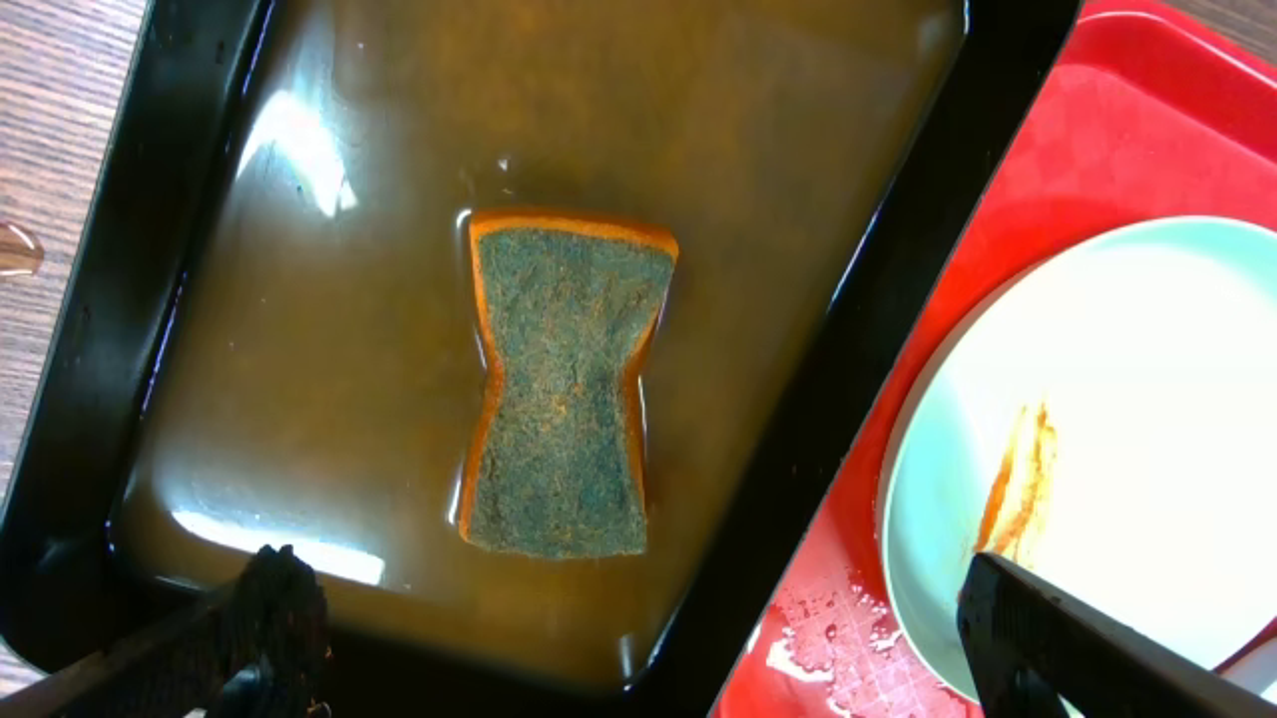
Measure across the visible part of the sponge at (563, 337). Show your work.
True span ≈ 9.3 cm
Edge pixels: (542, 557), (576, 217)
Apparent span = sqrt((576 - 542)^2 + (557 - 217)^2) = 342 px
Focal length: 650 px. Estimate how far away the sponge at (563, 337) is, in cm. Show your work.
Depth = focal length * true span / apparent span = 650 * 9.3 / 342 = 17.7 cm
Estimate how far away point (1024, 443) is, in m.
0.228
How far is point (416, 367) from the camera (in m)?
0.188
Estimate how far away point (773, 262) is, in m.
0.198
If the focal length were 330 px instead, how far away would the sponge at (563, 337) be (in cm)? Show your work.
Depth = focal length * true span / apparent span = 330 * 9.3 / 342 = 9.0 cm
